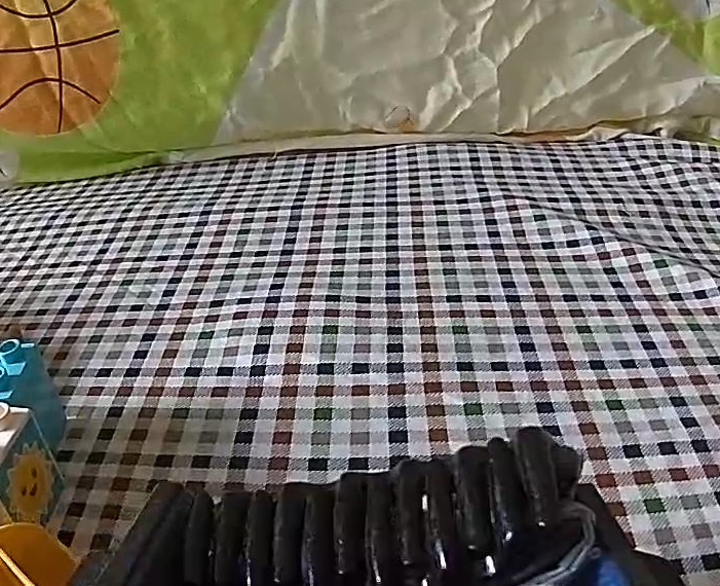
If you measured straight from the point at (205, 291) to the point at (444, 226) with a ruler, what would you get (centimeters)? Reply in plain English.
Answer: Approximately 13.2 centimeters.
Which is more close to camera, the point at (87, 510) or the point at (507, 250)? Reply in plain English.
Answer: the point at (87, 510)
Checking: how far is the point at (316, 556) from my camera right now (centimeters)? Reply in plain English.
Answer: I'd estimate 9.4 centimeters.
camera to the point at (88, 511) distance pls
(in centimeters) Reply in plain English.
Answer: It's roughly 18.7 centimeters from the lens.
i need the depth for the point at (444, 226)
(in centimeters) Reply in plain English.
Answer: About 34.1 centimeters.
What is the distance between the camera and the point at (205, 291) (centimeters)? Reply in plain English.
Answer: Roughly 30.1 centimeters from the viewpoint.
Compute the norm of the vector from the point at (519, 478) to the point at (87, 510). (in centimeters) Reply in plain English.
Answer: Roughly 15.5 centimeters in a straight line.
